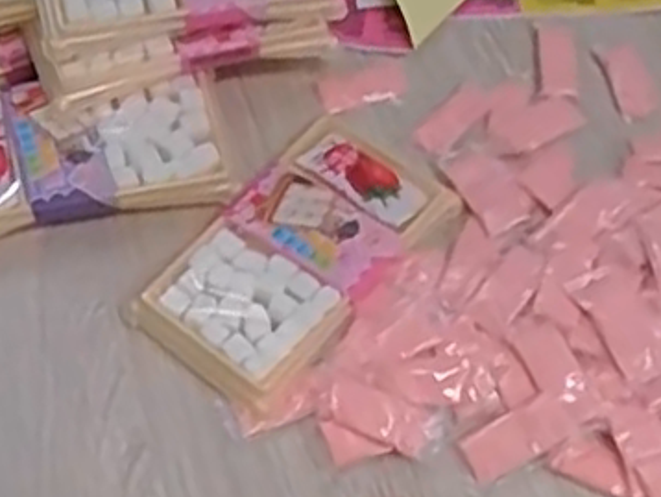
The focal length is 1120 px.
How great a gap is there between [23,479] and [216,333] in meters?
0.097

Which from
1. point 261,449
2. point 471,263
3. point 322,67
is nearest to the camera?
point 261,449

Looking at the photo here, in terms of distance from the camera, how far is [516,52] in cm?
57.1

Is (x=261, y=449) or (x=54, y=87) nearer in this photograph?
(x=261, y=449)

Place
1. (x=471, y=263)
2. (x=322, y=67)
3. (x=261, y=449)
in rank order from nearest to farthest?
1. (x=261, y=449)
2. (x=471, y=263)
3. (x=322, y=67)

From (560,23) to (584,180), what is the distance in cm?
10.5

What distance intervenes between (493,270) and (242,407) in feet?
0.410

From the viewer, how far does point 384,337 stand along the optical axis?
47.3 cm

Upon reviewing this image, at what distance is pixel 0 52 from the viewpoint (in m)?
0.537

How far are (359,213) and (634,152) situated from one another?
13.8cm

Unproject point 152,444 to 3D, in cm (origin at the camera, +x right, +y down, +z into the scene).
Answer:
(-7.2, 7.9, 44.8)

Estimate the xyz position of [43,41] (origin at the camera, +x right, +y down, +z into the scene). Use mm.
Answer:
(-130, -94, 501)

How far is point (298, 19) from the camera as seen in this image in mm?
532

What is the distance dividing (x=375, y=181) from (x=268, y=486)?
0.145 m

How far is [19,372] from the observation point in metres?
0.460

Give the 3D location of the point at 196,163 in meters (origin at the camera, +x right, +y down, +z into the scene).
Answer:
(-0.060, -0.038, 0.498)

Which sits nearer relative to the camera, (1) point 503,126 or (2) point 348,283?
(2) point 348,283

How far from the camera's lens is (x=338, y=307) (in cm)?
47.0

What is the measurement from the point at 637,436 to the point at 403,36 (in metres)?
0.232

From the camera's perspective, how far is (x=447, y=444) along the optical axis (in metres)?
0.453

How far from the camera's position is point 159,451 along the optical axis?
0.446 meters

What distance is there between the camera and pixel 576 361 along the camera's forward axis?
46.6 centimetres

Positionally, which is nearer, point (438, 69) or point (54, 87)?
point (54, 87)
